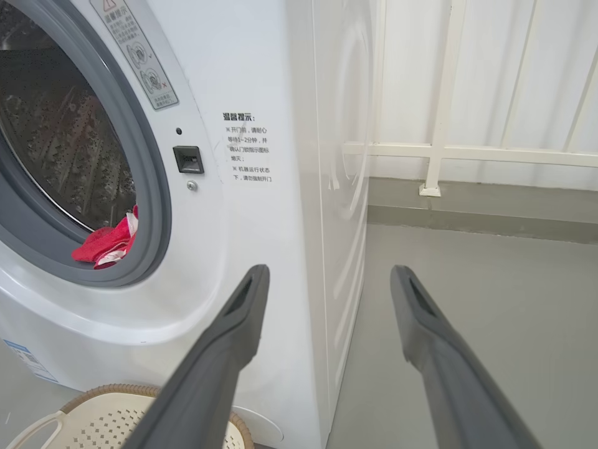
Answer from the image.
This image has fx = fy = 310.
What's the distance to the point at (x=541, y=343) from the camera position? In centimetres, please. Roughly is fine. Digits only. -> 60
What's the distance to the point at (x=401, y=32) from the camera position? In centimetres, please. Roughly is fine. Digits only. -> 106
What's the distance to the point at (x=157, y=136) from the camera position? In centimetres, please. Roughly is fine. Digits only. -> 26
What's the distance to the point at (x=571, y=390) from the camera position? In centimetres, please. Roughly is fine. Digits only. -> 50
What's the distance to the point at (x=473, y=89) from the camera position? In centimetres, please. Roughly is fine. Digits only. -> 104
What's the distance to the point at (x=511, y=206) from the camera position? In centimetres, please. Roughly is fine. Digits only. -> 101
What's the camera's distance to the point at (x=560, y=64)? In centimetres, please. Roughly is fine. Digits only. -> 91
